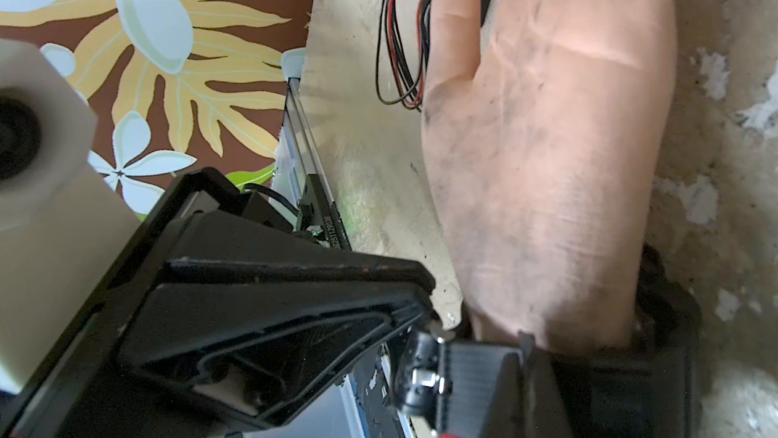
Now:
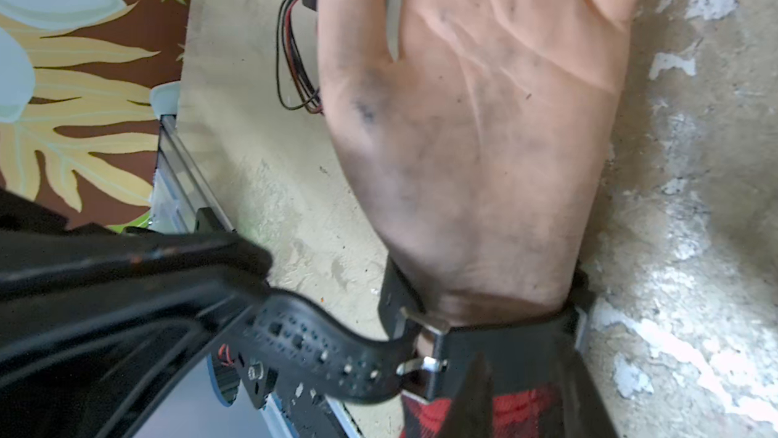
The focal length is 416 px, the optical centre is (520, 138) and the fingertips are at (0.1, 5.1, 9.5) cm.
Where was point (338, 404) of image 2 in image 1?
[405, 416]
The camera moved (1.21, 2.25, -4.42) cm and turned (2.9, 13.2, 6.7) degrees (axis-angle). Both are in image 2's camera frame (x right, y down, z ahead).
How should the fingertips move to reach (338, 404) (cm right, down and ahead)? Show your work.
Match in image 1: (405, 416)
Lens distortion: small
Corrected for the turn = (405, 416) rotated by (-2.9, -13.2, -6.7) degrees = (327, 494)
Disparity in y = 494 - 404 = 90 px
Pixels from centre = 494 - 138 = 356 px
Depth = (focal length * move down - pixels from centre * move ahead) / disparity = (416 * 2.25 - 356 * (-4.42)) / 90 = (936 - (-1573.52)) / 90 = 2509.52 / 90 = 27.9 cm
Right of the camera ~ -12.2 cm
Down from the camera ~ 16.7 cm
Offset = (right, down, depth) - fingertips = (-12.2, 16.7, 27.9) - (0.1, 5.1, 9.5) = (-12.3, 11.6, 18.4) cm
Between the fingers? no
